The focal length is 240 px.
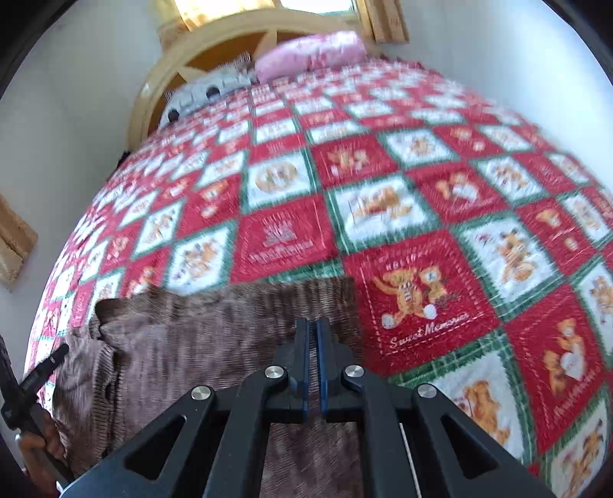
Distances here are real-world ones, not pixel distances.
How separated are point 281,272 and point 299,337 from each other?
0.307 ft

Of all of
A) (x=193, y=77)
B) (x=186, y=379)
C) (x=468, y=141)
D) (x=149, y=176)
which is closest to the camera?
(x=186, y=379)

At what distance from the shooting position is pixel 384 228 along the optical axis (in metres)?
0.190

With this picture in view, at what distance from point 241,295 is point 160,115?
1748mm

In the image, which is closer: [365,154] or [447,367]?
[447,367]

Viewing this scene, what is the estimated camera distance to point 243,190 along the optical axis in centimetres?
27.6

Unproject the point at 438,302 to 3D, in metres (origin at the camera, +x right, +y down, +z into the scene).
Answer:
(0.085, 0.025, 0.137)

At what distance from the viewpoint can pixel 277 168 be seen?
0.285 metres

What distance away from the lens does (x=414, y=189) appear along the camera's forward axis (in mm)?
213

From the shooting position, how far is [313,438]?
9.7 centimetres

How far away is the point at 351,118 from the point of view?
35.2 cm

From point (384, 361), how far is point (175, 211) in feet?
1.076

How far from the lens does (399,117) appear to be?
1.070 feet

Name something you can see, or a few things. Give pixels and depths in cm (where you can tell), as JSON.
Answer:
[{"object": "pink pillow", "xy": [310, 53]}, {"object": "brown sweater", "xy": [215, 337], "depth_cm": 14.8}]

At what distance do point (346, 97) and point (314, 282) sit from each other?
1.684ft

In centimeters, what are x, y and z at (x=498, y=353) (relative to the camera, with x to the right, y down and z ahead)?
(11.5, 5.5, 10.1)

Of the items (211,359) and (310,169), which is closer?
(211,359)

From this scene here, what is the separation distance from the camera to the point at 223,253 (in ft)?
0.729
